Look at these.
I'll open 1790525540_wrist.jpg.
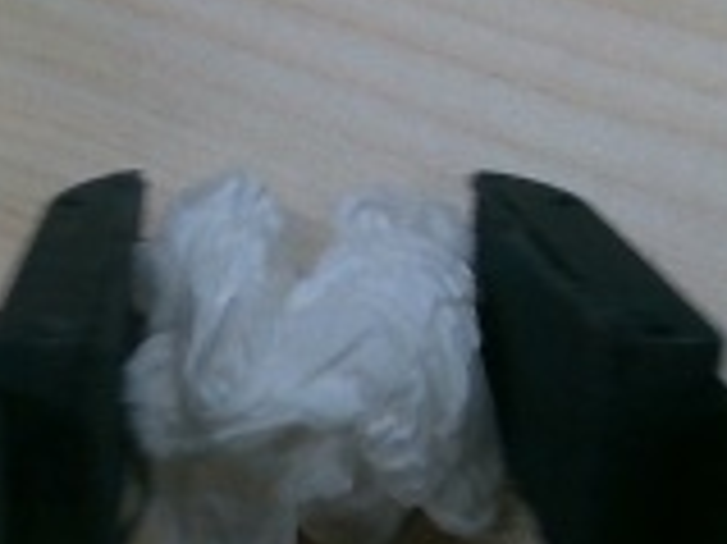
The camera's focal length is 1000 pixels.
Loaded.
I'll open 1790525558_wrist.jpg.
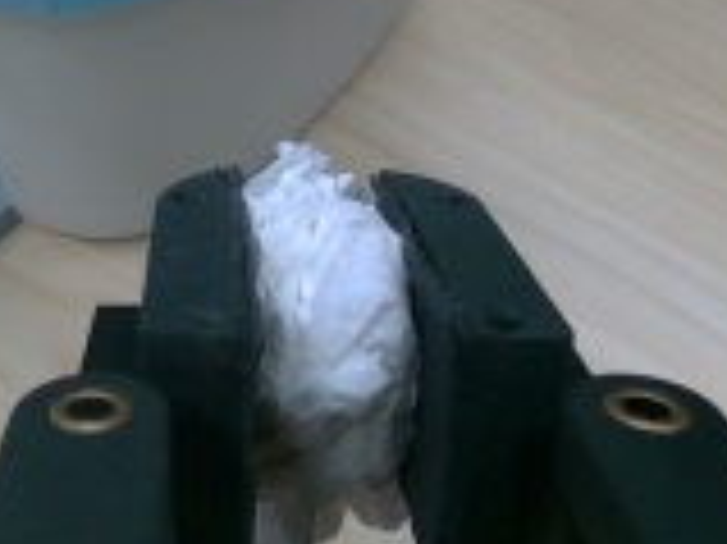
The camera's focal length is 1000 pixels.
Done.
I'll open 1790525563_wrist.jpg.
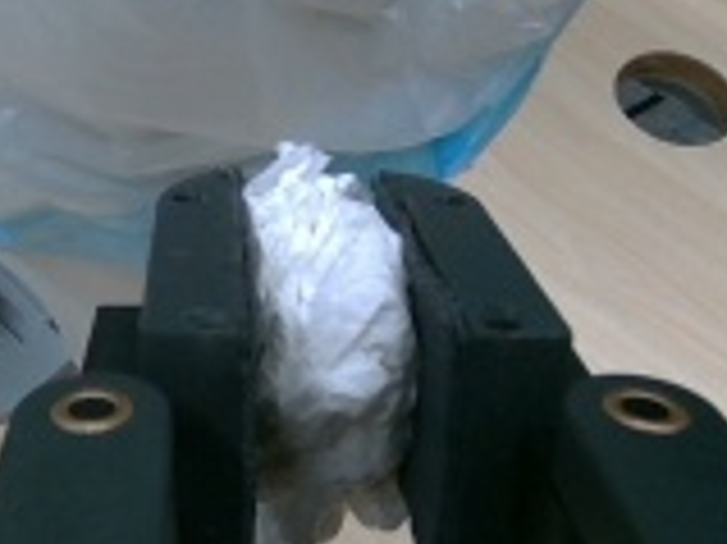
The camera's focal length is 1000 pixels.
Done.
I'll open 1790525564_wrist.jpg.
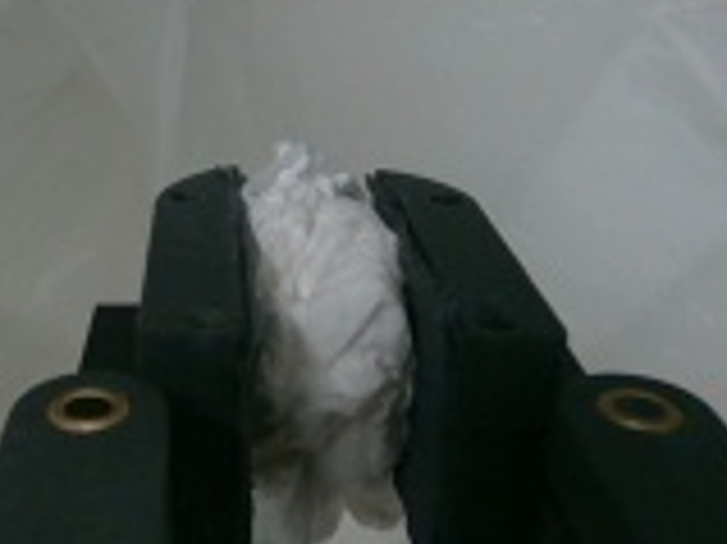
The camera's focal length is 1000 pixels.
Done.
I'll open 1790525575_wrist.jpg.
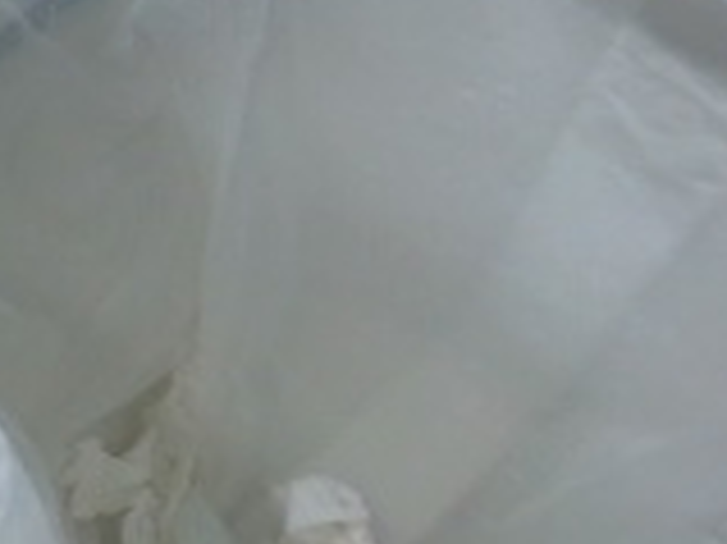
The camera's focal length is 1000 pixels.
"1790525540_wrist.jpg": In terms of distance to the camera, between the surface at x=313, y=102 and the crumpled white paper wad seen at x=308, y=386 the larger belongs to the surface at x=313, y=102.
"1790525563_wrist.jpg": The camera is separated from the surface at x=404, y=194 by 0.109 m.
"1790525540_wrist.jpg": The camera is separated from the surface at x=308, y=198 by 0.119 m.
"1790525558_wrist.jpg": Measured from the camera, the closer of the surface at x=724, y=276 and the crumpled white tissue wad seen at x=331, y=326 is the crumpled white tissue wad seen at x=331, y=326.
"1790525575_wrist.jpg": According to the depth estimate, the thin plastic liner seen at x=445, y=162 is 0.283 m from the camera.
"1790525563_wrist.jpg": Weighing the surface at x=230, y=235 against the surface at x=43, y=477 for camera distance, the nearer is the surface at x=43, y=477.
